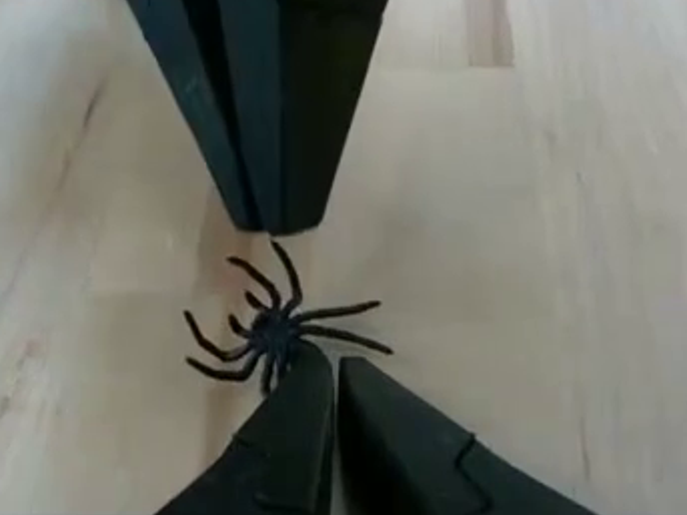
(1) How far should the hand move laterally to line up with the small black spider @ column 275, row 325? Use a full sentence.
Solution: Seen from the wrist camera, the small black spider @ column 275, row 325 is offset from the fingertips by 0.4 in left.
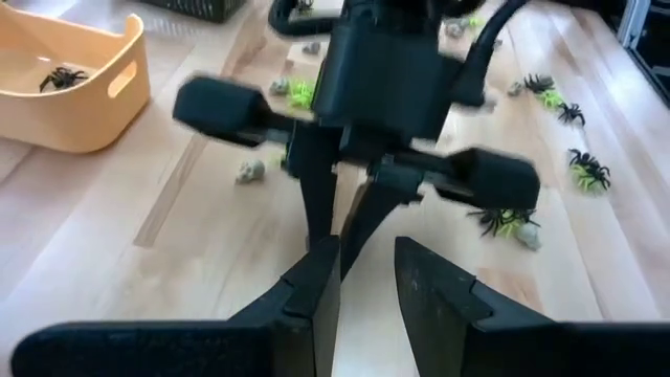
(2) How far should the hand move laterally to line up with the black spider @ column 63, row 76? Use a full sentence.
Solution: Seen from the wrist camera, the black spider @ column 63, row 76 is offset from the fingertips by 9.0 in left.
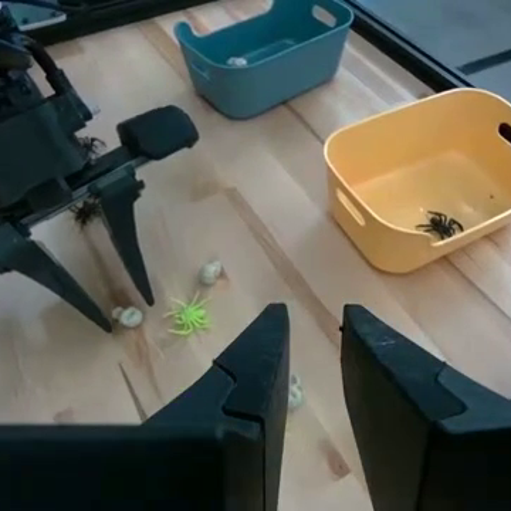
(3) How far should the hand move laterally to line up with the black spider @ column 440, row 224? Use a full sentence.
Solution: Seen from the wrist camera, the black spider @ column 440, row 224 is offset from the fingertips by 4.2 in right.
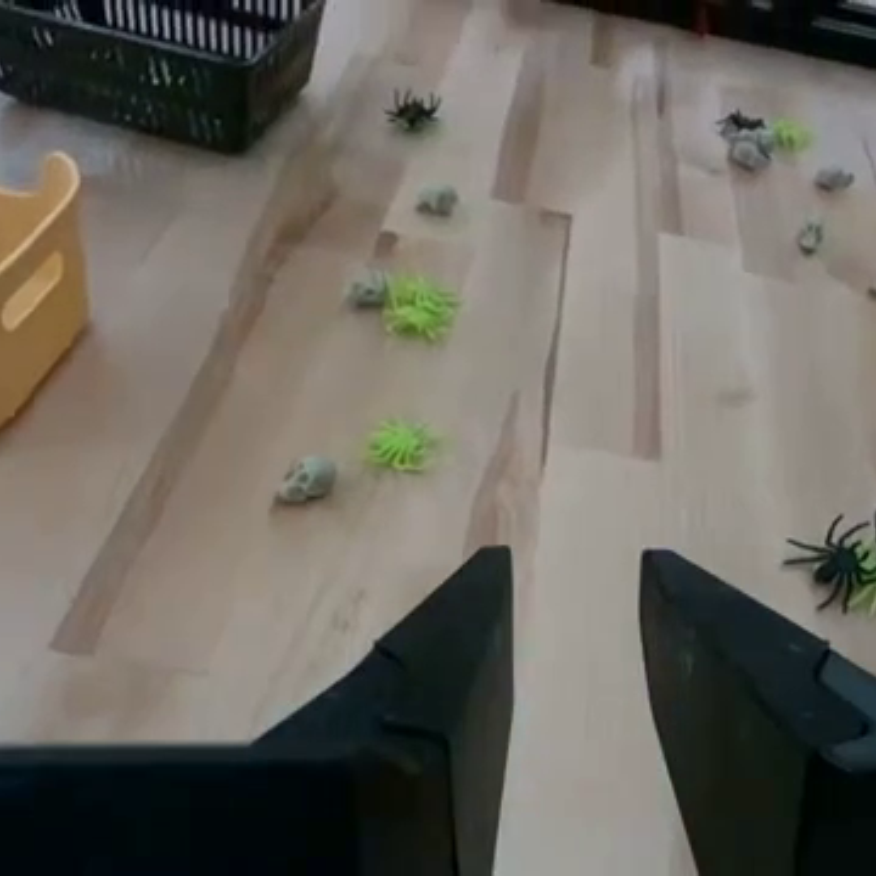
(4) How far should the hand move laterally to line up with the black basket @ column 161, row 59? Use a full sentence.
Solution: Seen from the wrist camera, the black basket @ column 161, row 59 is offset from the fingertips by 6.5 in left.
